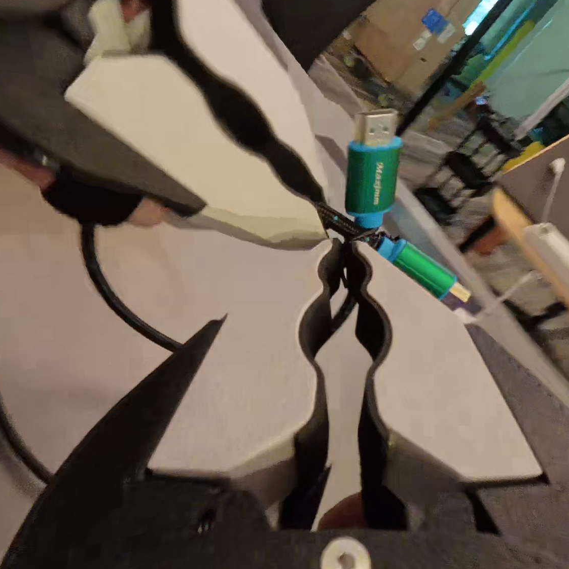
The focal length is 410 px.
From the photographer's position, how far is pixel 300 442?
70mm

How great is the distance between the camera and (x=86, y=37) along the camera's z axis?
0.344 feet

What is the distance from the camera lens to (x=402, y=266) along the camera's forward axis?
0.138 m

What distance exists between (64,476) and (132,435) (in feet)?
0.034

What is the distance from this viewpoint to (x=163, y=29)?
0.123m

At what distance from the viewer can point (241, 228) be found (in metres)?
0.128

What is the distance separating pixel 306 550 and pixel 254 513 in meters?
0.011

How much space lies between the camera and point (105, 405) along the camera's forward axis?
9.87 inches

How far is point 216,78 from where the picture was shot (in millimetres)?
125

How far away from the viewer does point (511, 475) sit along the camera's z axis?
59 mm

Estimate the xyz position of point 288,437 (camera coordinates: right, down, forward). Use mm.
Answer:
(1, 26, 70)

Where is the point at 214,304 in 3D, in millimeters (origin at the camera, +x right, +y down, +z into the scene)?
(-52, 16, 337)

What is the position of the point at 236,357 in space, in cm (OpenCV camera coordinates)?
(-0.9, 1.5, 8.8)

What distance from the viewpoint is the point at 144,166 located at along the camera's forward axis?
0.109 m
